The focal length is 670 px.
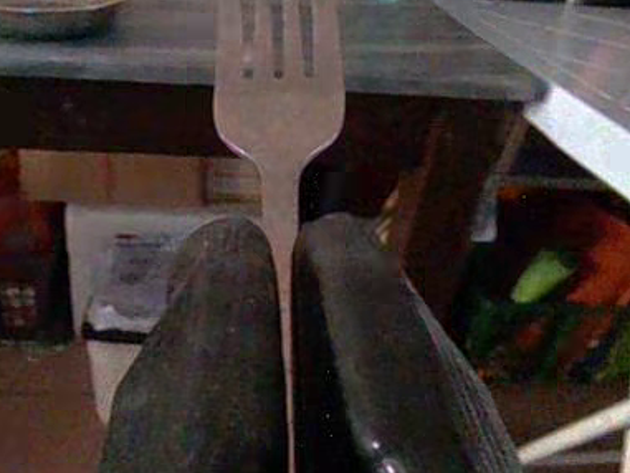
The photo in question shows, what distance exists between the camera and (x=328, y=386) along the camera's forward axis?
0.068m

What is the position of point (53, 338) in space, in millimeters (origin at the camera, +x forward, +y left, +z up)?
(1223, 492, -192)

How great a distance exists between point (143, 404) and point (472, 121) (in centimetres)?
56.6

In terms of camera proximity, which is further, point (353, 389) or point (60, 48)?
point (60, 48)

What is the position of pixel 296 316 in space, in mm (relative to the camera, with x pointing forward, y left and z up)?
(82, 2, -10)

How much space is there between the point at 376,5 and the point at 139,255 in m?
0.531

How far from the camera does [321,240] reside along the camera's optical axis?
0.087 meters

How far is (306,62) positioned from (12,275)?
1142 mm

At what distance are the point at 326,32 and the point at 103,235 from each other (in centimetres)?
100.4

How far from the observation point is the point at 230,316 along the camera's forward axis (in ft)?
0.231

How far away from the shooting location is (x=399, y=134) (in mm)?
595

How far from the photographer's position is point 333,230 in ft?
0.291

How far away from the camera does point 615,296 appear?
1.119m

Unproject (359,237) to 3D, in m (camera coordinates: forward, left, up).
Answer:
(0.087, -0.005, 0.000)

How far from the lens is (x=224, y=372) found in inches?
2.51

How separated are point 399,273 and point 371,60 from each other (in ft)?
1.658

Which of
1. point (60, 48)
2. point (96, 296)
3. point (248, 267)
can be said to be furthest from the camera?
point (96, 296)

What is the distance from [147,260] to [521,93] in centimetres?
64.8

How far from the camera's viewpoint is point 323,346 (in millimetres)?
71

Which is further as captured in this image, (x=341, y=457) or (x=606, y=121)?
(x=606, y=121)

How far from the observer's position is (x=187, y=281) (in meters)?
0.078

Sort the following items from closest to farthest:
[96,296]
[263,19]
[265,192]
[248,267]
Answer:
[248,267] < [265,192] < [263,19] < [96,296]

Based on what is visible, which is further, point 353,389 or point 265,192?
point 265,192
